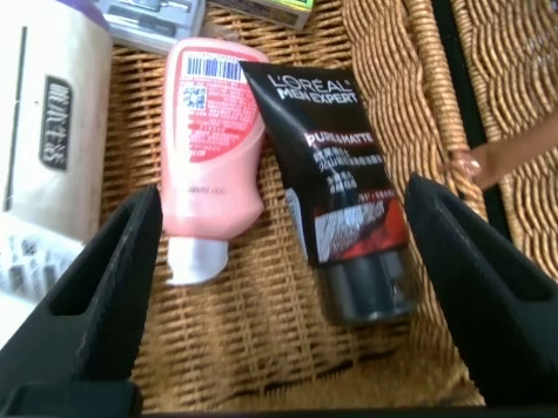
- the pale pink bottle at pixel (214,126) width (real): 46 millimetres
- the black face-wash tube at pixel (344,204) / the pale pink bottle at pixel (214,126) distance: 70 millimetres
- the pale pink bottle at pixel (214,126) max extent: 114 millimetres
- depth to the pale pink bottle at pixel (214,126): 178 millimetres
